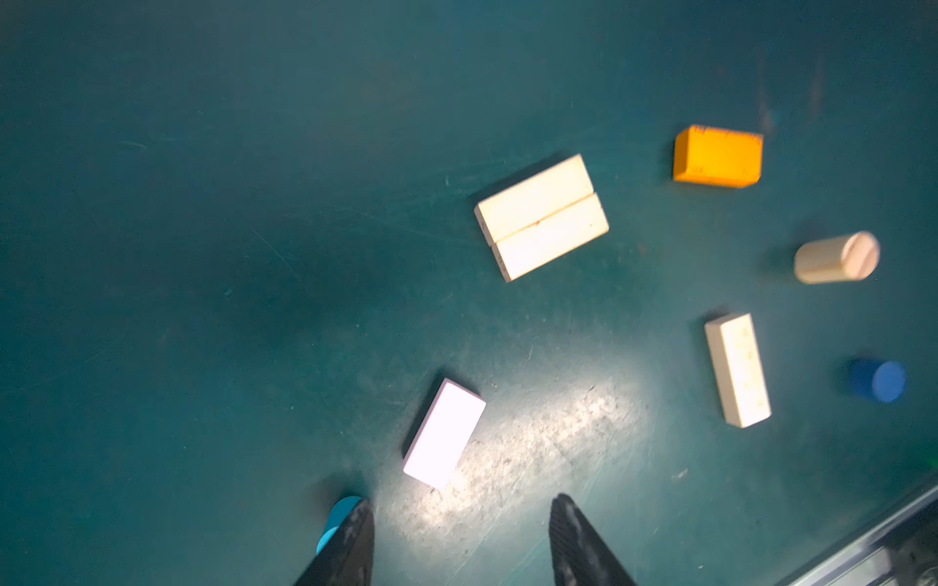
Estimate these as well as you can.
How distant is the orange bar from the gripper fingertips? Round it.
11 in
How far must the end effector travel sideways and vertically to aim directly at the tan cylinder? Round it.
right by 10 in / up by 1 in
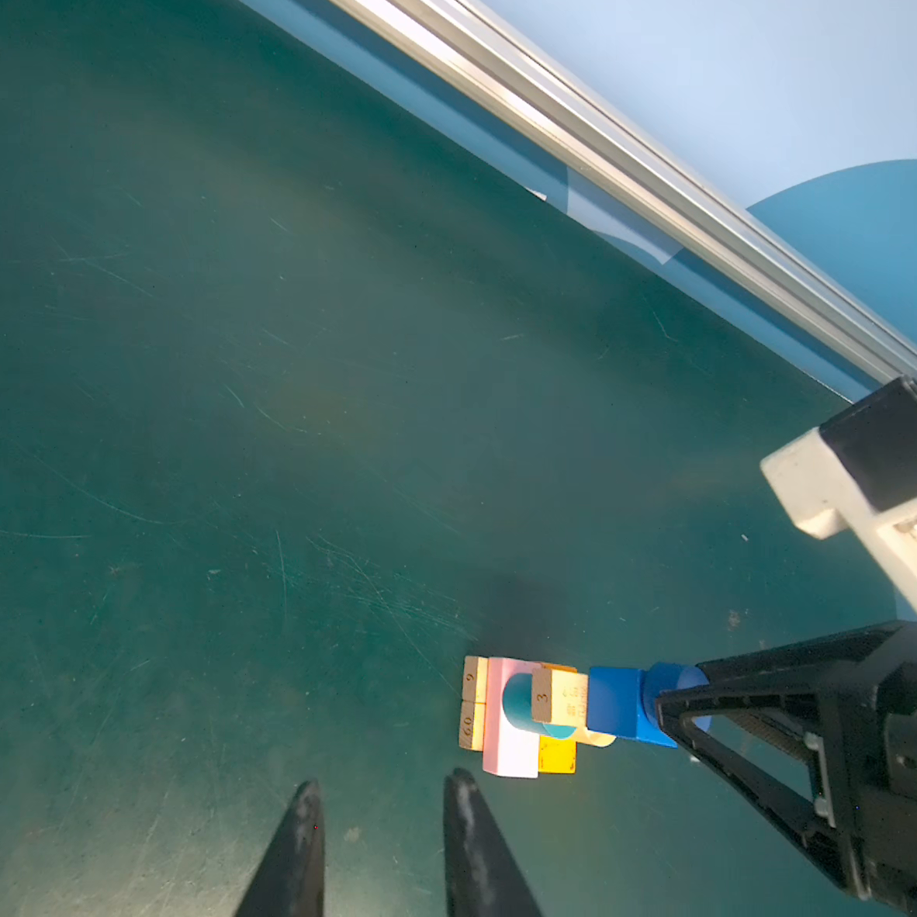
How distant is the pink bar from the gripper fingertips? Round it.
9 in
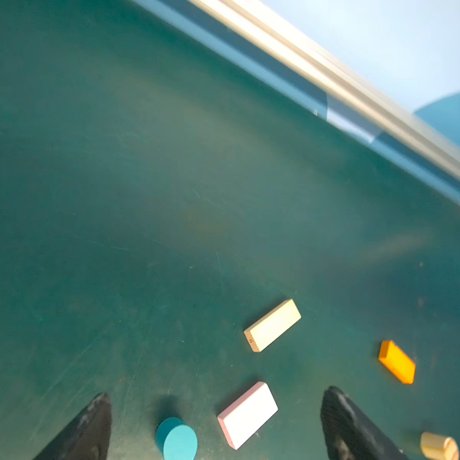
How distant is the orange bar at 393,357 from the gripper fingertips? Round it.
15 in
